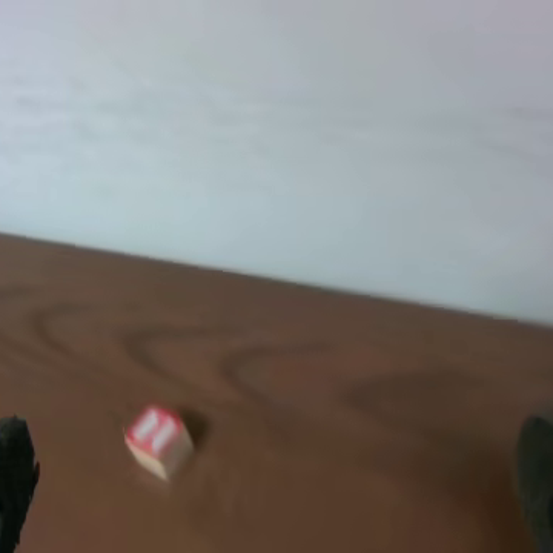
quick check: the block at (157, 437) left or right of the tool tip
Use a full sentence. With the gripper as reference, the block at (157, 437) sits to the left.
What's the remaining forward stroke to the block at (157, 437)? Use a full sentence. The block at (157, 437) lies ahead of the gripper tips, along the gripper axis, by 0.186 m.
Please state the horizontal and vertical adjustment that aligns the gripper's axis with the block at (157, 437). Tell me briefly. It's 0.075 m left and 0.166 m down.
